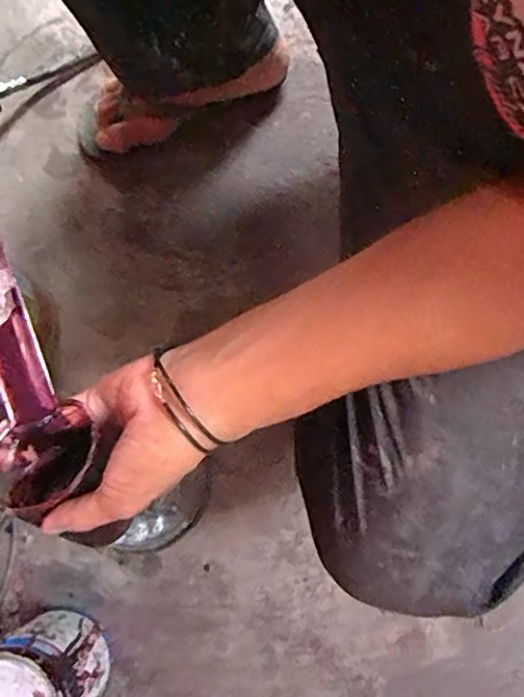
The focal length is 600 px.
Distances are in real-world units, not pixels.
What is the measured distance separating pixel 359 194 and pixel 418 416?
0.170 metres

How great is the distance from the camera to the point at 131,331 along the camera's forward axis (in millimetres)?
686

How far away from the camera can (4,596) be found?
2.029ft

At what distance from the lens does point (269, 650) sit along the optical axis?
61.0cm

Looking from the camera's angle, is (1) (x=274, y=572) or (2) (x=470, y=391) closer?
(2) (x=470, y=391)

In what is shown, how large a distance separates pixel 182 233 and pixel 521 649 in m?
0.568

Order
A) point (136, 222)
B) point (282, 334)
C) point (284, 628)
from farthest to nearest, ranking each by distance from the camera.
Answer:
point (136, 222) > point (284, 628) > point (282, 334)

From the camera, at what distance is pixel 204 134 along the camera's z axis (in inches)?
28.14

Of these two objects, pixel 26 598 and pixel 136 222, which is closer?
pixel 26 598

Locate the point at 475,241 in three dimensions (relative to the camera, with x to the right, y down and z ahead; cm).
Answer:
(10.6, -5.3, 29.4)

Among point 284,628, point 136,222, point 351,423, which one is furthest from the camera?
point 136,222

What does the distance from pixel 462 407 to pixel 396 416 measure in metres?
0.038

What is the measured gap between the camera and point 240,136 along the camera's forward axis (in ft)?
2.368

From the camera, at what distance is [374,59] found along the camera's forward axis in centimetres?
39.6

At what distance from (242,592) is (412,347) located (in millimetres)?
410

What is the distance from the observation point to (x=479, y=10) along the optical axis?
208mm

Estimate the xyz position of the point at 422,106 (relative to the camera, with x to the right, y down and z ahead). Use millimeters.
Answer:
(107, -162, 395)

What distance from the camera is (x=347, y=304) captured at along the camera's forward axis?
1.062 feet

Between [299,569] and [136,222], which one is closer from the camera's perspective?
[299,569]

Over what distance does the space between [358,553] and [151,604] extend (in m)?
0.340

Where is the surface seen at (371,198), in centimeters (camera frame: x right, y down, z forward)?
(7.8, -10.7, 42.4)

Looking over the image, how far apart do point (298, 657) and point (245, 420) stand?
37.7 cm

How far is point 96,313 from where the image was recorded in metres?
0.680
